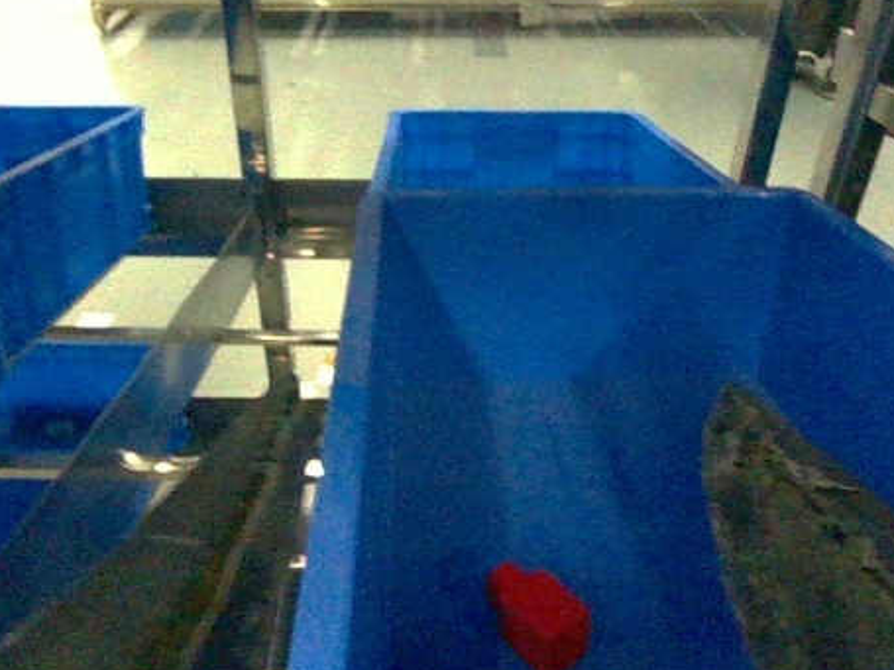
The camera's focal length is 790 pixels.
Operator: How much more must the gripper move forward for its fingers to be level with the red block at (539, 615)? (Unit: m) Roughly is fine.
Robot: ~0.17 m
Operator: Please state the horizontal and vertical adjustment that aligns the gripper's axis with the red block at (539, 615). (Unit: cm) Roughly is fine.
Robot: 5 cm to the right, 31 cm down
